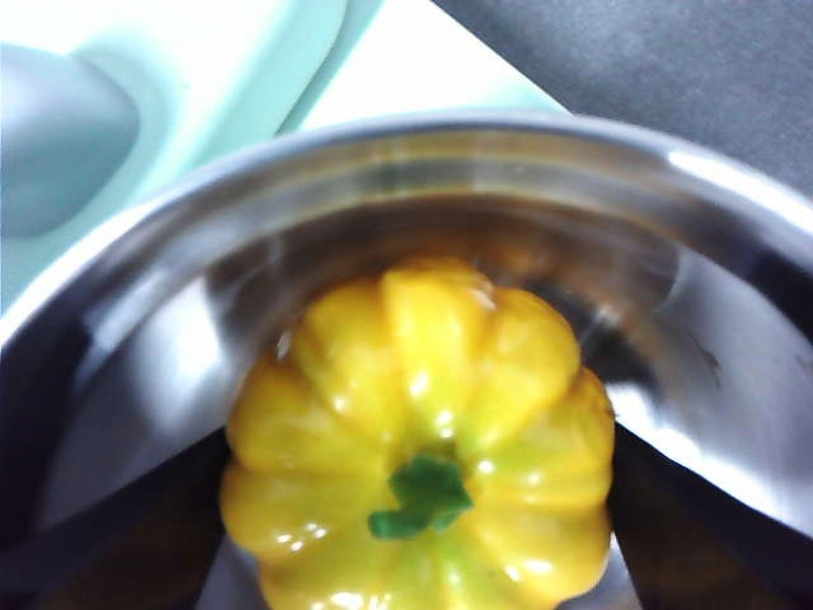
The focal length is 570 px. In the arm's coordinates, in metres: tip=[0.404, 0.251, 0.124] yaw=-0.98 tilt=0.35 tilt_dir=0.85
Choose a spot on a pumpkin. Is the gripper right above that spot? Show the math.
Pumpkin: at (419, 432)
Where the gripper would land: (421, 440)
Offset right in the picture ~ 0.003 m
Offset up in the picture ~ 0.009 m
Picture right, in the arm's axes = (cos(yaw), sin(yaw)) = (cos(-0.98), sin(-0.98)) = (0.557, -0.830)
Picture up, in the arm's axes = (-sin(yaw), cos(yaw)) = (0.830, 0.557)
Move = offset right * picture right + offset up * picture up = 0.003 * (0.557, -0.830) + 0.009 * (0.830, 0.557) = (0.009, 0.003) m
New position = tip + move = (0.404, 0.251) + (0.009, 0.003) = (0.413, 0.254) m
Length of the move = sqrt(0.009**2 + 0.003**2) = 0.009 m
Lined up (within 0.02 m)? 0.009 < 0.02, so yes
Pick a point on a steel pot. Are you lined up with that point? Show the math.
Steel pot: at (382, 167)
Where the gripper would land: (421, 440)
Offset right in the picture ~ -0.007 m
Offset up in the picture ~ 0.056 m
Picture right, in the arm's axes = (cos(yaw), sin(yaw)) = (cos(-0.98), sin(-0.98)) = (0.557, -0.830)
Picture up, in the arm's axes = (-sin(yaw), cos(yaw)) = (0.830, 0.557)
Move = offset right * picture right + offset up * picture up = -0.007 * (0.557, -0.830) + 0.056 * (0.830, 0.557) = (0.043, 0.037) m
New position = tip + move = (0.404, 0.251) + (0.043, 0.037) = (0.447, 0.288) m
Length of the move = sqrt(0.043**2 + 0.037**2) = 0.057 m
Lined up (within 0.02 m)? 0.057 >= 0.02, so no
